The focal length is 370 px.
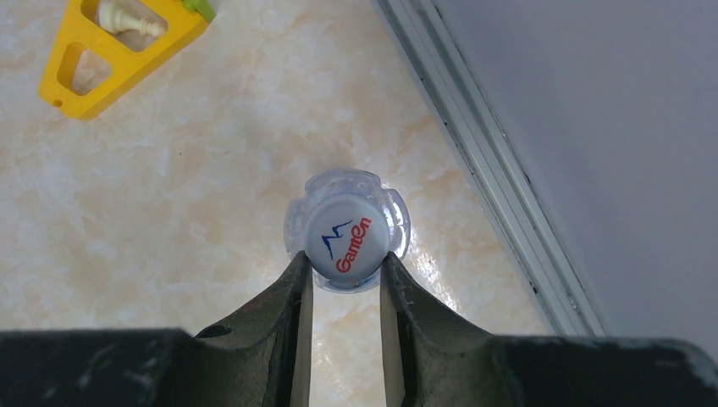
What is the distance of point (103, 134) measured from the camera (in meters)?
0.295

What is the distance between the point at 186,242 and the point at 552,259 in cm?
32.6

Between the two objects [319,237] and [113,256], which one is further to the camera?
[113,256]

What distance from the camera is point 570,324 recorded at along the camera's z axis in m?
0.340

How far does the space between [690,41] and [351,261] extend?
0.582 ft

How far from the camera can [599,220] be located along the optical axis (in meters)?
0.279

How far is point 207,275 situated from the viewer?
30.8 centimetres

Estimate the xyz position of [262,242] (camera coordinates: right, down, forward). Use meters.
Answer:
(-0.082, 0.031, 0.311)

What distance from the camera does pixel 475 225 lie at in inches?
12.76

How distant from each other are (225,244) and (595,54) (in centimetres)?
29.2

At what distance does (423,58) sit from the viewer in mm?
321

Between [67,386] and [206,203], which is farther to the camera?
[206,203]

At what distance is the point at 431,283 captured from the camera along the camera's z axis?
32.4 cm

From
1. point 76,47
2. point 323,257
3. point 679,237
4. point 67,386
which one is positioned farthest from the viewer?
point 76,47

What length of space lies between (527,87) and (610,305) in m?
0.212

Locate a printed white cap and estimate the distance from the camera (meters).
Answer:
(348, 236), 0.134 meters

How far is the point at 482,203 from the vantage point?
32.6cm

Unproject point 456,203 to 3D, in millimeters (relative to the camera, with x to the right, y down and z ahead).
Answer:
(86, -2, 322)
